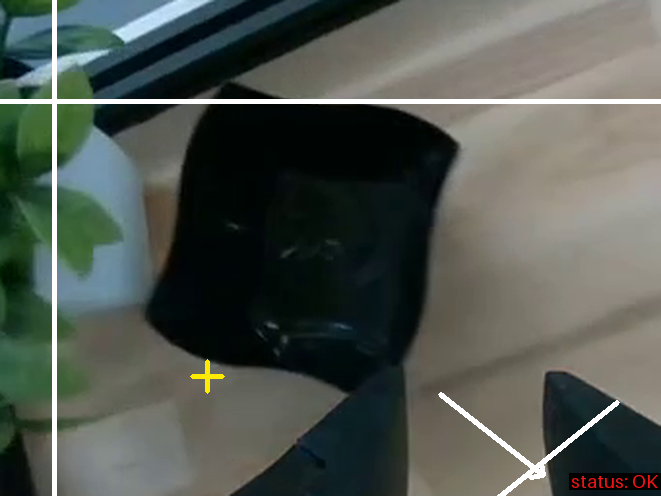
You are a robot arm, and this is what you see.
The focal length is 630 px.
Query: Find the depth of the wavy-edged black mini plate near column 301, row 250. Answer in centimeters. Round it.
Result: 22
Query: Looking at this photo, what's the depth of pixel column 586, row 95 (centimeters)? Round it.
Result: 20
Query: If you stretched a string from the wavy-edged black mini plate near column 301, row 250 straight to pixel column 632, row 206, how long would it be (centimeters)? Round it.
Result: 11
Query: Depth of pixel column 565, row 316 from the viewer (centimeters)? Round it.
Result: 20
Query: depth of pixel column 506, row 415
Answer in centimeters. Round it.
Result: 20
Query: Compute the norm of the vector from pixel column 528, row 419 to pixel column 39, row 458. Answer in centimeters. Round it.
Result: 19
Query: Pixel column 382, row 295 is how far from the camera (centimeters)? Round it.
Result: 21
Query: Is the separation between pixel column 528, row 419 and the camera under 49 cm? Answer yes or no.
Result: Yes.
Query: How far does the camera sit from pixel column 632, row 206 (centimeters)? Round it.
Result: 19
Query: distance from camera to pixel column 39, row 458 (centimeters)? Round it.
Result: 26
